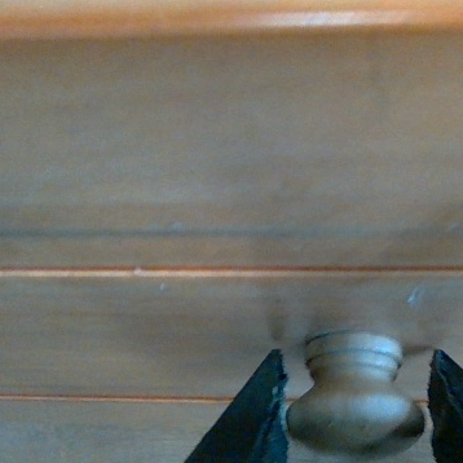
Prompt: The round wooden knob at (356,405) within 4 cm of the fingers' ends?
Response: yes

